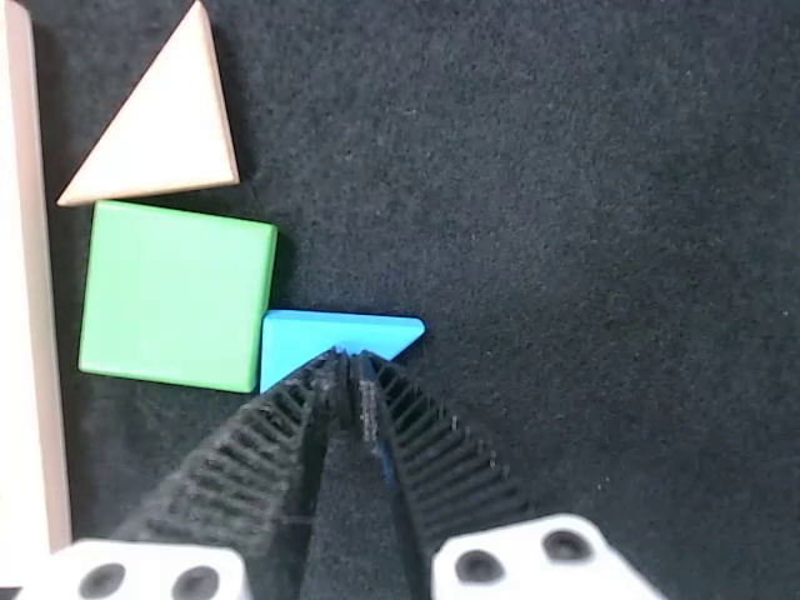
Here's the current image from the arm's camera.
For a 9 centimeters opening, is the green square narrow enough? (Y/N)
Y

Estimate the distance between the camera and the tan triangle near 165,144. (Unit: cm) Just the number.
11.8

what's the real distance the green square near 179,280 to the tan triangle near 165,144
(Unit: cm) Just the number.
2.9

